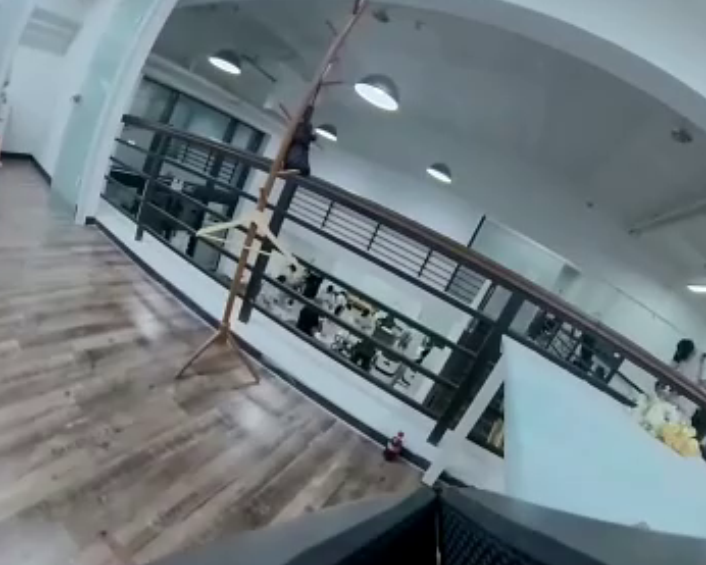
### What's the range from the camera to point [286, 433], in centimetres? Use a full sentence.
The distance between the lens and point [286, 433] is 121.7 centimetres.

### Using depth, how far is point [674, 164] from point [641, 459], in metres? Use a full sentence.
A straight line from point [674, 164] to point [641, 459] would be 4.485 metres long.

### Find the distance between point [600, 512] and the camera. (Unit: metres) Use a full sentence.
Relative to the camera, point [600, 512] sits at a depth of 0.234 metres.

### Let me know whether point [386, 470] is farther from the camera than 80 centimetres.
yes

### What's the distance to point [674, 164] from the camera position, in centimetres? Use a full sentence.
The camera is separated from point [674, 164] by 258.4 centimetres.

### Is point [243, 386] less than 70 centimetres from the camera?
no

